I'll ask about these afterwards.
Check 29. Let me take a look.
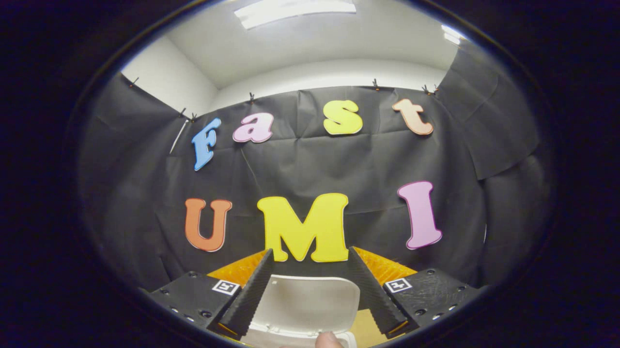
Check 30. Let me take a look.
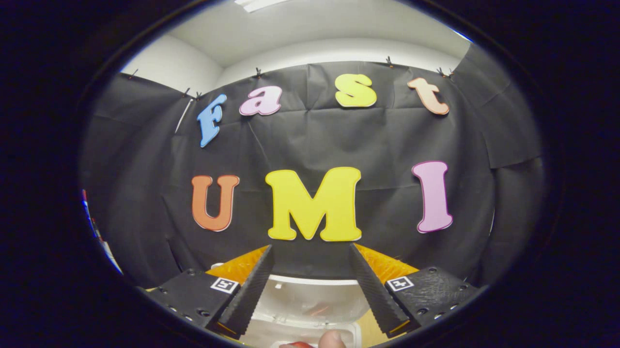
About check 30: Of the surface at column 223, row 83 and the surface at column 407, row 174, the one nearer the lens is the surface at column 407, row 174.
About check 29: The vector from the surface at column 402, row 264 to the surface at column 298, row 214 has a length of 47cm.
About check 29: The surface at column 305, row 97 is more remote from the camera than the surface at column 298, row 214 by 22cm.
